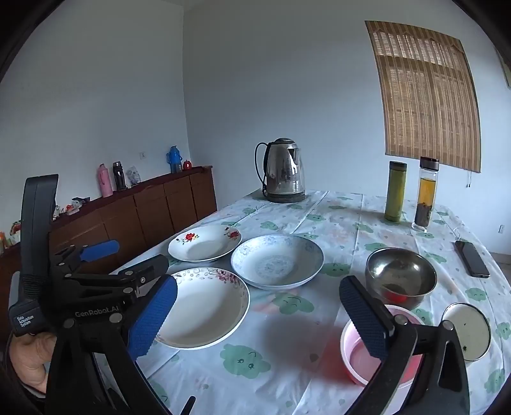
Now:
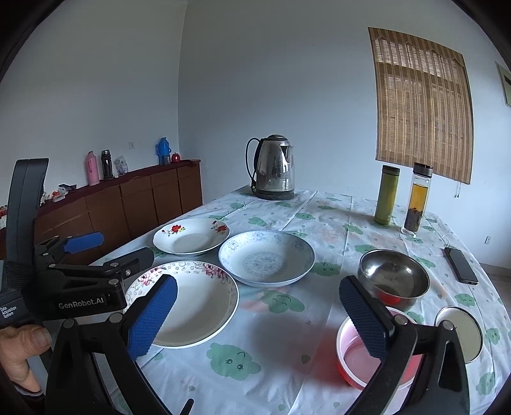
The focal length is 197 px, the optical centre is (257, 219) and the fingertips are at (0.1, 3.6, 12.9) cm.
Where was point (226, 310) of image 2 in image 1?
[238, 313]
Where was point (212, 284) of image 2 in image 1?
[225, 289]
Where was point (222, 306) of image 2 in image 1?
[234, 309]
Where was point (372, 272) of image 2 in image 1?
[381, 271]
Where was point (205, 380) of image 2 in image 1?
[218, 379]
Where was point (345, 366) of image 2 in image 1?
[348, 366]
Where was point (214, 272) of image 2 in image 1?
[227, 277]
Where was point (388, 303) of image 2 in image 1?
[395, 301]
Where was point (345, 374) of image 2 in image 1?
[349, 373]
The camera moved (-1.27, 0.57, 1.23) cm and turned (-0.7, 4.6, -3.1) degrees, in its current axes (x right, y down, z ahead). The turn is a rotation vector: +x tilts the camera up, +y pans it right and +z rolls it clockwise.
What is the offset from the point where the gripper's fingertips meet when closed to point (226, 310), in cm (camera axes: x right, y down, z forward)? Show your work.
Match in image 1: (238, 313)
Lens distortion: small
Without the rotation = (238, 313) rotated by (0.7, -4.6, 3.1) degrees = (217, 310)
Shift in x = 217 - 226 = -9 px, too small to triangulate
Depth ~ 24.5 cm
Right of the camera ~ -4.3 cm
Down from the camera ~ 12.4 cm
Offset = (right, down, depth) - fingertips = (-4.3, 12.4, 24.5) - (0.1, 3.6, 12.9) = (-4.4, 8.8, 11.6) cm
Between the fingers? no
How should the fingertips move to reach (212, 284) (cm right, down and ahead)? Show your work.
Match in image 1: (225, 289)
Lens distortion: small
Without the rotation = (225, 289) rotated by (0.7, -4.6, 3.1) degrees = (205, 285)
Shift in x = 205 - 212 = -7 px, too small to triangulate
Depth ~ 30.0 cm
Right of the camera ~ -7.3 cm
Down from the camera ~ 10.4 cm
Offset = (right, down, depth) - fingertips = (-7.3, 10.4, 30.0) - (0.1, 3.6, 12.9) = (-7.4, 6.8, 17.1) cm
Between the fingers? no
